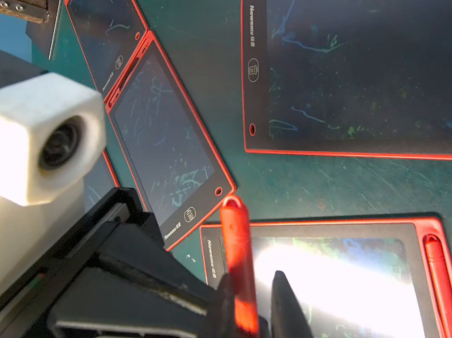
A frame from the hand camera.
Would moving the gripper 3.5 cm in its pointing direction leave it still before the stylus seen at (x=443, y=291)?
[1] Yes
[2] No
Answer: 1
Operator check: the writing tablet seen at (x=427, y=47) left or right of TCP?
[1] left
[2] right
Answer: 2
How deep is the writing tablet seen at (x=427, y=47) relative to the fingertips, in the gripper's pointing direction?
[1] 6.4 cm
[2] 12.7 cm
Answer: 2
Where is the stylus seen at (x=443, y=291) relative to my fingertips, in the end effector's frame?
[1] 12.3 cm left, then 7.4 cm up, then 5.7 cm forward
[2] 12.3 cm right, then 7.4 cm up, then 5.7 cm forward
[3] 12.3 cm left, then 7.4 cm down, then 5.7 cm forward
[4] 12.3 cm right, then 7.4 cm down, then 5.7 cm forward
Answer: 4
